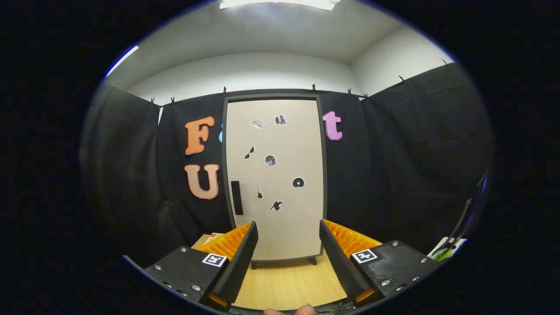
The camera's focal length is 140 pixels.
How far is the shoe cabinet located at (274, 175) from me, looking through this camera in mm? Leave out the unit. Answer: 440
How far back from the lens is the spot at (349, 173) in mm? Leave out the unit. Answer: 1037
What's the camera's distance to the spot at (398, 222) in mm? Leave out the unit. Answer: 745
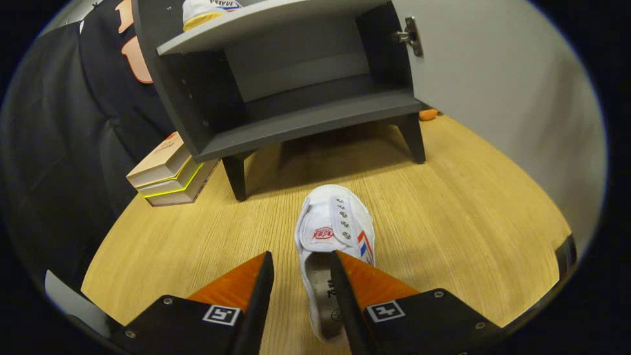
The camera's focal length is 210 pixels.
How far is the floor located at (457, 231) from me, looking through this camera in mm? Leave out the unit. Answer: 197
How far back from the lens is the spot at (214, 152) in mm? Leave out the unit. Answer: 265
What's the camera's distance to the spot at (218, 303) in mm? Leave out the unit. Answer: 76
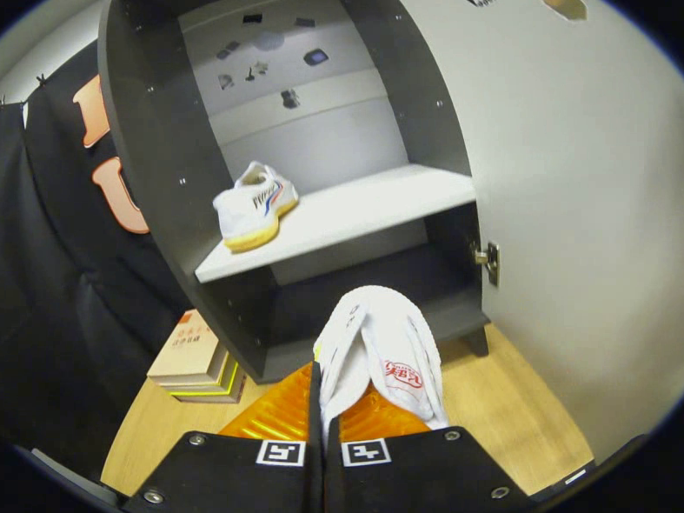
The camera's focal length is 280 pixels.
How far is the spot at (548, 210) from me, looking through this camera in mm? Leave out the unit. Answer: 171
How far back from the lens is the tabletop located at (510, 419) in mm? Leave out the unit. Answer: 264
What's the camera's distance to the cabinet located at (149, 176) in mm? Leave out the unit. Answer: 231
